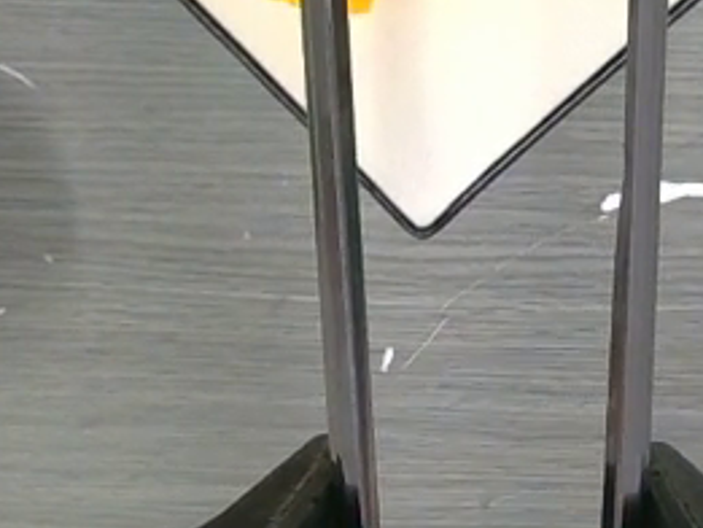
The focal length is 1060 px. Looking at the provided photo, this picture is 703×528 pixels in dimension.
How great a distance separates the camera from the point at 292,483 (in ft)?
0.403

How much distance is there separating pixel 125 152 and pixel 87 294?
0.045 m

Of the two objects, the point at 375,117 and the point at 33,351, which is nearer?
the point at 375,117

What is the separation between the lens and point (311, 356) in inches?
12.34

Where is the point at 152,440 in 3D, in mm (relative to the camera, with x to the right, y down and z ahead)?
(-60, 54, 332)

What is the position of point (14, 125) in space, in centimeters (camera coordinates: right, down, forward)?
(-8.6, -3.6, 29.3)

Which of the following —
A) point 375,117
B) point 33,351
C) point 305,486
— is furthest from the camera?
point 33,351

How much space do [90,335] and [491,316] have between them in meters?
0.116

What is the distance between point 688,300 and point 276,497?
0.672 feet

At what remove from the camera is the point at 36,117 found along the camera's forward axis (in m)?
0.292

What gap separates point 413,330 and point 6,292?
11.5cm

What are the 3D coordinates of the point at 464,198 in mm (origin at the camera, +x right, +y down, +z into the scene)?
(28, -16, 261)

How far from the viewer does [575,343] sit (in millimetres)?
303

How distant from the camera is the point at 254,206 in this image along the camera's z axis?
296mm

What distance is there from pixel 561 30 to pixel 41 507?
0.221 metres

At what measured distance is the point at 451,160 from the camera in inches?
10.21

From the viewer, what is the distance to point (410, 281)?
0.986 feet

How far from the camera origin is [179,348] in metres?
0.317

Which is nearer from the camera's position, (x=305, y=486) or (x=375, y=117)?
(x=305, y=486)

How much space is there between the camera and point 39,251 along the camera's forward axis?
1.012 ft

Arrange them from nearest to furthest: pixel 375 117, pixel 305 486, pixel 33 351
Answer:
1. pixel 305 486
2. pixel 375 117
3. pixel 33 351

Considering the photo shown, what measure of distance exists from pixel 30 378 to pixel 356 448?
0.211 metres
